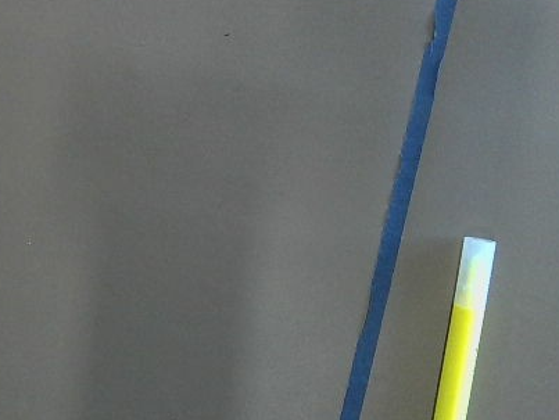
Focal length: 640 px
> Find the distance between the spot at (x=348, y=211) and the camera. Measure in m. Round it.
Roughly 0.35 m.
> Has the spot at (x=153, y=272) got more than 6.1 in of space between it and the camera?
Yes.
